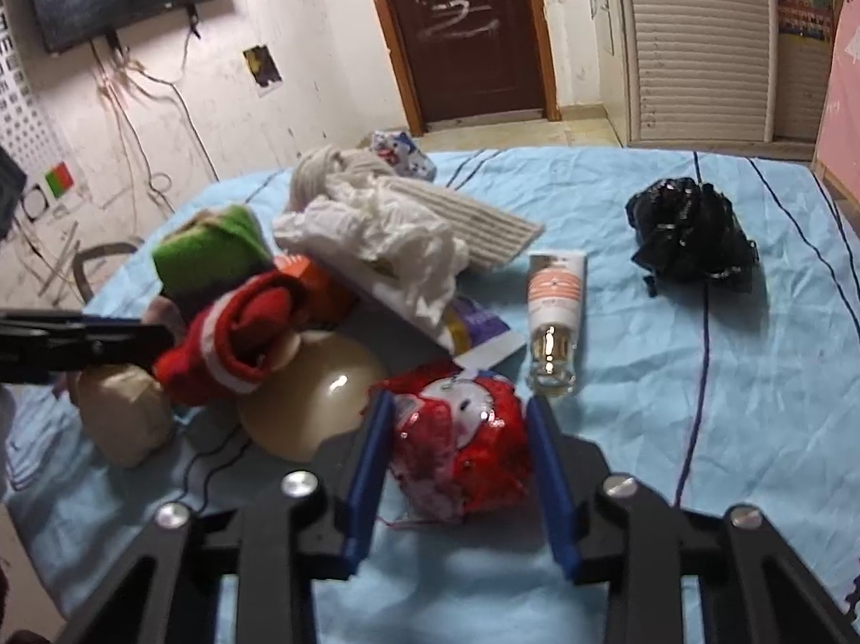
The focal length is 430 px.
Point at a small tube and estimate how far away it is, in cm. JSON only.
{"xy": [557, 273], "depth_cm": 19.0}
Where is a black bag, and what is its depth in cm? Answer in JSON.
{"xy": [686, 226], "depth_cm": 16.6}
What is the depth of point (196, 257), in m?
0.160
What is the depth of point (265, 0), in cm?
145.6
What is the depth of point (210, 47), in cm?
118.8
